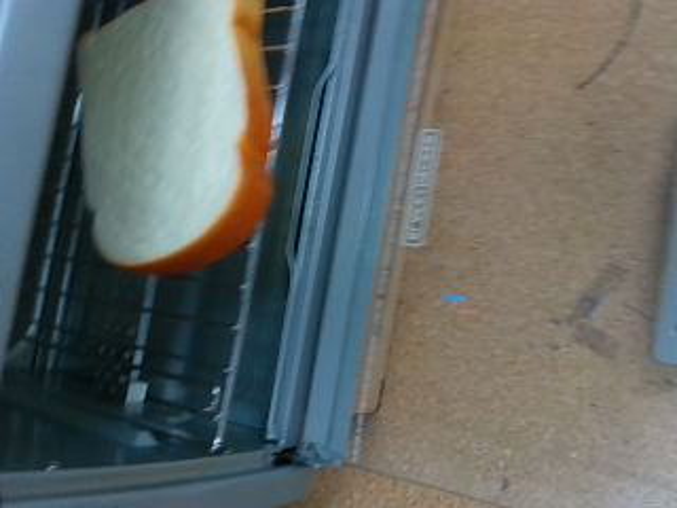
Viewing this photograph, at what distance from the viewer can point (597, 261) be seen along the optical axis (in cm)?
33.8

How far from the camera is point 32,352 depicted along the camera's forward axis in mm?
427

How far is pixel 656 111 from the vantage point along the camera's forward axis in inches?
13.16

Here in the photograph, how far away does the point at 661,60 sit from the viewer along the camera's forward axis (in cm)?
33.7

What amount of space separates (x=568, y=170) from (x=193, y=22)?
0.677 ft

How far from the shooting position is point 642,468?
0.31 meters

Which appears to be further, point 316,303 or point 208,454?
point 316,303

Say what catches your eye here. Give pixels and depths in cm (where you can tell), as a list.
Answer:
- wire rack [149, 350]
- slice [174, 128]: 28.9 cm

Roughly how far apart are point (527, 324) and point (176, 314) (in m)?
0.20

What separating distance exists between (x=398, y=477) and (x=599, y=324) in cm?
14.3

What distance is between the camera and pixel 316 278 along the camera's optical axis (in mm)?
328

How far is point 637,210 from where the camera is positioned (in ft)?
1.09

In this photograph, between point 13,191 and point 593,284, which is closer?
point 13,191

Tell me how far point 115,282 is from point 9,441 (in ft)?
0.49

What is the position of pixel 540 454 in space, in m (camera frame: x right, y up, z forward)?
(0.099, -0.104, 0.338)

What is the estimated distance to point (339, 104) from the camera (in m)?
0.33

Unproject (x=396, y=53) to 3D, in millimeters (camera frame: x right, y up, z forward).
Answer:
(25, 104, 341)

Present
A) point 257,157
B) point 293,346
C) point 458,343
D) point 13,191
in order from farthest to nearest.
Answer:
point 458,343 → point 293,346 → point 257,157 → point 13,191
